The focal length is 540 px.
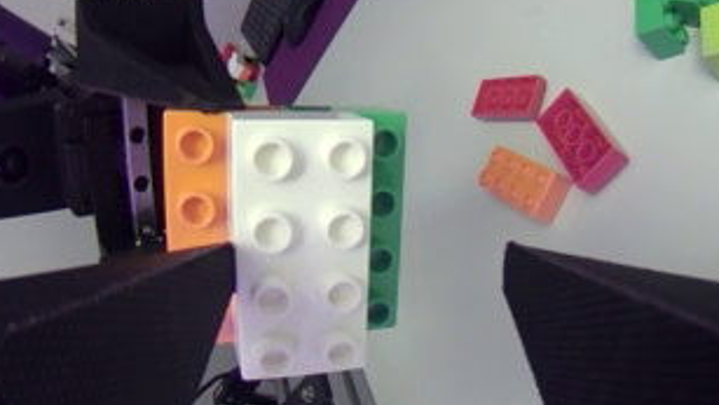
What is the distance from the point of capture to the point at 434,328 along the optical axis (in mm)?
379

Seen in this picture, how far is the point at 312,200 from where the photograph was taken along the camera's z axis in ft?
0.38

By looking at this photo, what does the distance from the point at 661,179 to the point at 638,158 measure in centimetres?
2.2

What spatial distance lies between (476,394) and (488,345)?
0.03 meters

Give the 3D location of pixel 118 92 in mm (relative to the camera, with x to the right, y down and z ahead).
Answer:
(-73, -31, 146)

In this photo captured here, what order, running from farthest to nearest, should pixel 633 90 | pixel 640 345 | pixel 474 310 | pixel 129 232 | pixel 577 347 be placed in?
pixel 474 310 → pixel 633 90 → pixel 129 232 → pixel 577 347 → pixel 640 345

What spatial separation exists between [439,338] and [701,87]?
0.24m

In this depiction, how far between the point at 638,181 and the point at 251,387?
382mm

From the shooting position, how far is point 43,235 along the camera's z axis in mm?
1599

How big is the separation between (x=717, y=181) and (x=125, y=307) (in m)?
0.27

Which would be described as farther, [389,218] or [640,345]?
[389,218]

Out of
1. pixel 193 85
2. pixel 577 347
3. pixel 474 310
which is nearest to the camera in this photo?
pixel 577 347

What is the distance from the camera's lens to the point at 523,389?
295 millimetres

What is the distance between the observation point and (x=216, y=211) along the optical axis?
0.413 ft

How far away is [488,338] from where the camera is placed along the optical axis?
13.11 inches

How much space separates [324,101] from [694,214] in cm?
53.8

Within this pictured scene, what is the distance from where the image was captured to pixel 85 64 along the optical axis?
0.16m

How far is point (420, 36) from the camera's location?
546mm

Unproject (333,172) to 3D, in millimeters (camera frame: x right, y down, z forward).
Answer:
(-5, -6, 113)

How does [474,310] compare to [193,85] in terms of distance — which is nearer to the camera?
[193,85]

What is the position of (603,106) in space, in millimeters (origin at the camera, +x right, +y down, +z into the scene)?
(155, -57, 311)

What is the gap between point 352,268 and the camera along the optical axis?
122 millimetres
